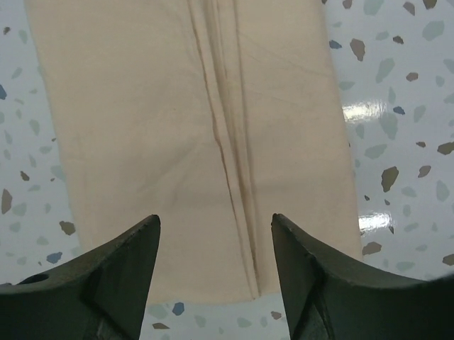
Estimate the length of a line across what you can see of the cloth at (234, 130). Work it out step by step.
Physical size ≈ 25.5 cm
Edges: (62, 164), (341, 110)
Apparent size = √((341 − 62)² + (164 − 110)²) = 284 px
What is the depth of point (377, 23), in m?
0.245
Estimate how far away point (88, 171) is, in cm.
25.3
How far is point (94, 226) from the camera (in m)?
0.258
